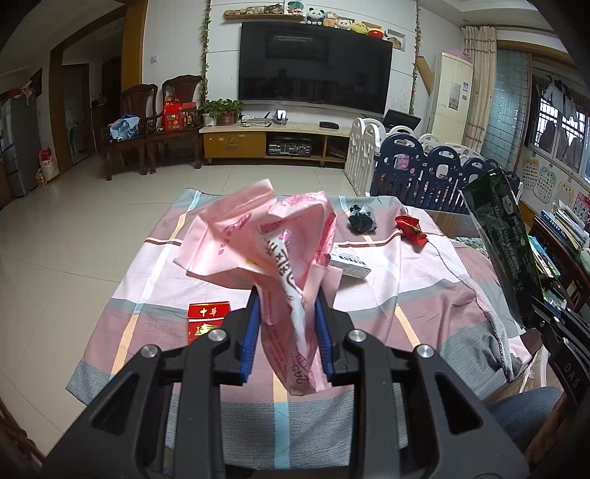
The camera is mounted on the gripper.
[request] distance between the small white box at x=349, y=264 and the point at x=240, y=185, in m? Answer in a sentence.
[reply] It comes to 1.617 meters.
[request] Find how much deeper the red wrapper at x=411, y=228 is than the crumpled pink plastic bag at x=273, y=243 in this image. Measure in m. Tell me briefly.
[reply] About 0.330 meters.
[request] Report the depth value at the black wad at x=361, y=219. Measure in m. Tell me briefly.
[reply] About 0.456 meters.
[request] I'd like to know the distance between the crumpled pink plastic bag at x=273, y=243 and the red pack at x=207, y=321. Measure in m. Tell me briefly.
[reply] Just about 0.206 meters.
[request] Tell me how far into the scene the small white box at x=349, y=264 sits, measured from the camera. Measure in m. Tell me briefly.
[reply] Roughly 0.329 meters from the viewpoint.
